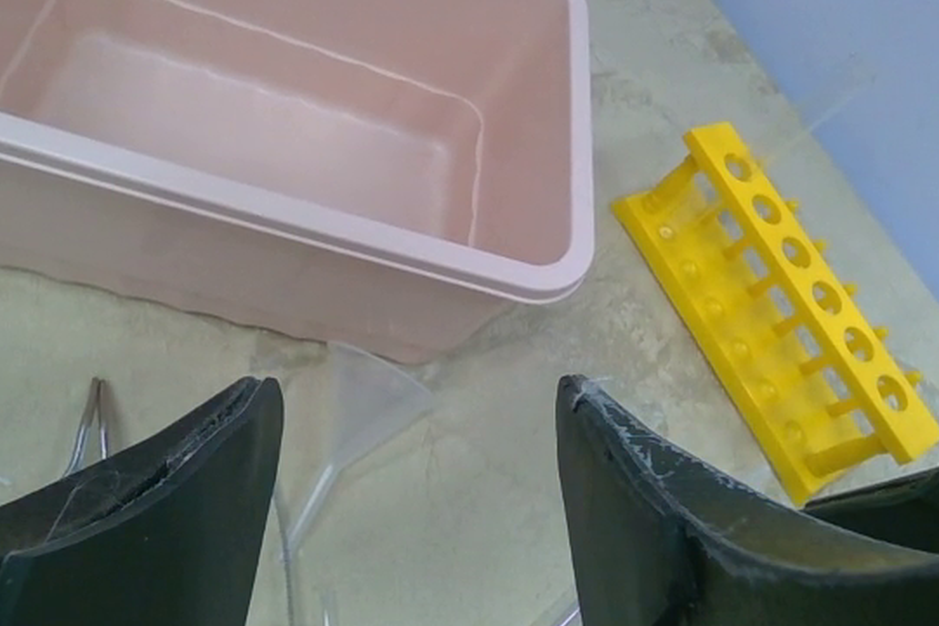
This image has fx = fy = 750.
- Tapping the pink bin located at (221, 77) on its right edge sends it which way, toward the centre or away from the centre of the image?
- Away from the centre
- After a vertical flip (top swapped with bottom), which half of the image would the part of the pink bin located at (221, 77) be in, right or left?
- Left
